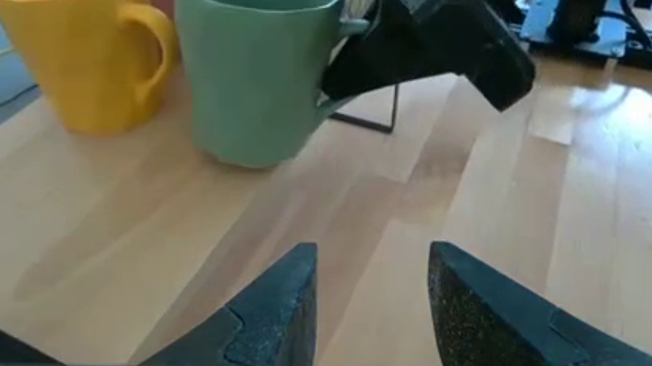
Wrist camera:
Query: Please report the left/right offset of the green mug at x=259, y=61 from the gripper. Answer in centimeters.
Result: Should be 4.2 centimeters left.
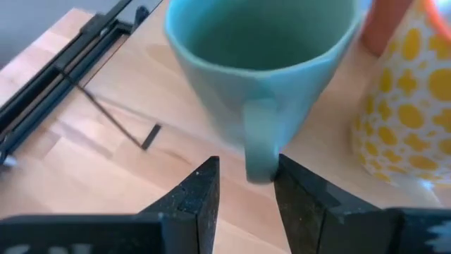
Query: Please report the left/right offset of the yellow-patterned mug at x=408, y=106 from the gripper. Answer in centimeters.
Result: Should be 6.8 centimeters right.
